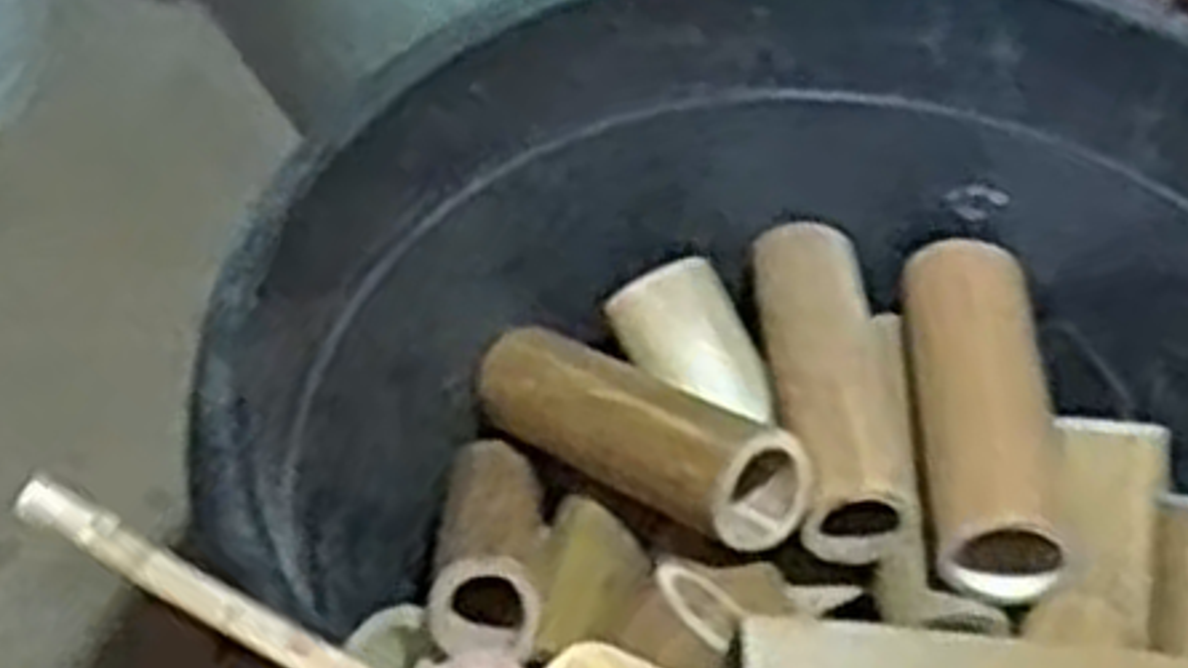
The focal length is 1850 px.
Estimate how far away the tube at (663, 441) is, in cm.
85.4
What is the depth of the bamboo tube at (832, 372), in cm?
87.2
